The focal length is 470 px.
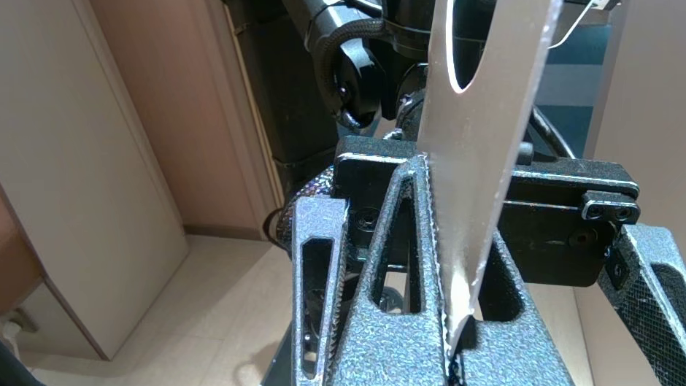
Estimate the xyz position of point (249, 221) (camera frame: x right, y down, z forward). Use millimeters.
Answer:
(-225, 69, 1176)

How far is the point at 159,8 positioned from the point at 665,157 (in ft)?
3.019

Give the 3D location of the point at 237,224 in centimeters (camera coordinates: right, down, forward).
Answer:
(-25.6, 7.7, 118.1)

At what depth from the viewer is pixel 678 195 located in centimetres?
64.6

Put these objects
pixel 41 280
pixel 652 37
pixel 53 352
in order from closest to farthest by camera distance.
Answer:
pixel 652 37, pixel 41 280, pixel 53 352

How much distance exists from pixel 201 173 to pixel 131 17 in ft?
1.144

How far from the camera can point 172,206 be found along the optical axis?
1.138 metres

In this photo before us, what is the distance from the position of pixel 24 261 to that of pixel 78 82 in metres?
0.333

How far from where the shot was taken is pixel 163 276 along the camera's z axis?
1.110 metres

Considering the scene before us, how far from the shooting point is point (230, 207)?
1.154 m

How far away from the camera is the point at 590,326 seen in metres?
1.029

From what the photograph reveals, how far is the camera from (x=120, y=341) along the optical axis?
101.2 centimetres

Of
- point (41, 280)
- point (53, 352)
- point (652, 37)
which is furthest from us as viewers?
point (53, 352)

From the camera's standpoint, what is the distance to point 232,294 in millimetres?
1085

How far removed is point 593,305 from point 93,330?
3.465ft

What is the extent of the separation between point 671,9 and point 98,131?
3.383ft

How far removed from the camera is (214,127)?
1.035 meters

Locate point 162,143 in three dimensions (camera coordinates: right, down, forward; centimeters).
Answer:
(-39.9, -11.1, 108.6)

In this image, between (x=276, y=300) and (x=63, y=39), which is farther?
(x=276, y=300)

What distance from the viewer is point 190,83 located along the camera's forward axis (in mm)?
987

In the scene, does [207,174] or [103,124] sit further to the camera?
[207,174]

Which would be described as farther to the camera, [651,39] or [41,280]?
[41,280]

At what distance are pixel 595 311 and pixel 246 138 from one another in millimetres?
858
